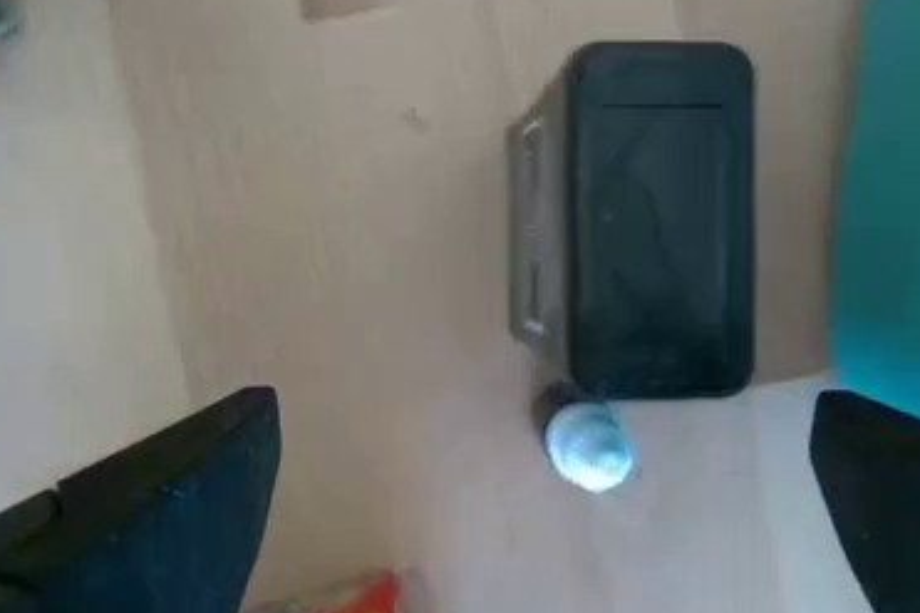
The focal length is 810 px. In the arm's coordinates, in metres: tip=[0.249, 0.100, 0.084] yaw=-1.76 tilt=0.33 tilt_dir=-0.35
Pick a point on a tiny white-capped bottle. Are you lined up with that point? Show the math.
Tiny white-capped bottle: at (588, 447)
Spot straight below the gripper: (500, 347)
Error right in the image ≈ 0.017 m
Error up in the image ≈ -0.018 m
Image right, in the arm's axes = (cos(yaw), sin(yaw)) = (cos(-1.76), sin(-1.76)) = (-0.188, -0.982)
Image up, in the arm's axes = (-sin(yaw), cos(yaw)) = (0.982, -0.188)
Move = error right × image right + error up × image up = 0.017 × (-0.188, -0.982) + (-0.018) × (0.982, -0.188) = (-0.021, -0.013) m
Goal = tip + move = (0.249, 0.100) + (-0.021, -0.013) = (0.228, 0.087) m
Length of the move = √((-0.021)² + (-0.013)²) = 0.025 m
Lined up (within 0.02 m)? 0.025 ≥ 0.02, so no
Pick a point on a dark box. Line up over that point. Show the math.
Dark box: at (633, 251)
Spot straight below the gripper: (500, 347)
Error right in the image ≈ 0.014 m
Error up in the image ≈ 0.024 m
Image right, in the arm's axes = (cos(yaw), sin(yaw)) = (cos(-1.76), sin(-1.76)) = (-0.188, -0.982)
Image up, in the arm's axes = (-sin(yaw), cos(yaw)) = (0.982, -0.188)
Move = error right × image right + error up × image up = 0.014 × (-0.188, -0.982) + 0.024 × (0.982, -0.188) = (0.021, -0.018) m
Goal = tip + move = (0.249, 0.100) + (0.021, -0.018) = (0.270, 0.082) m
Length of the move = √(0.021² + (-0.018)²) = 0.028 m
Lined up to begin with (within 0.02 m)? 0.028 ≥ 0.02, so no
